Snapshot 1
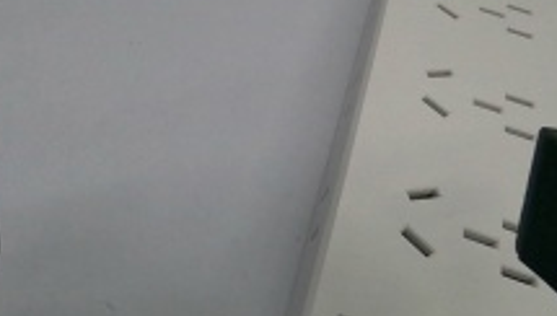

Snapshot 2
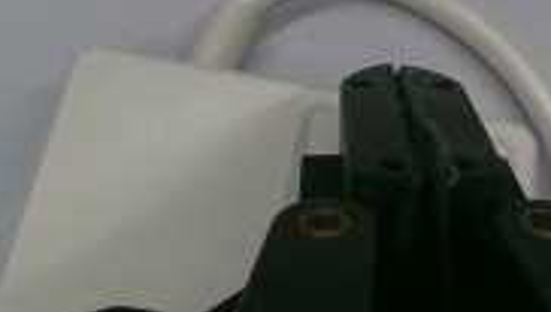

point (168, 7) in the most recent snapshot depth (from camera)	15.2 cm
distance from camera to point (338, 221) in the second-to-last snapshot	13.3 cm
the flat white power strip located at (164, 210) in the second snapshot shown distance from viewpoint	11.3 cm
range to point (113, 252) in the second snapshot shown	11.1 cm
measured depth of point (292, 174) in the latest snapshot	11.4 cm
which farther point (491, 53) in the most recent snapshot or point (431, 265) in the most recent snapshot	point (491, 53) in the most recent snapshot
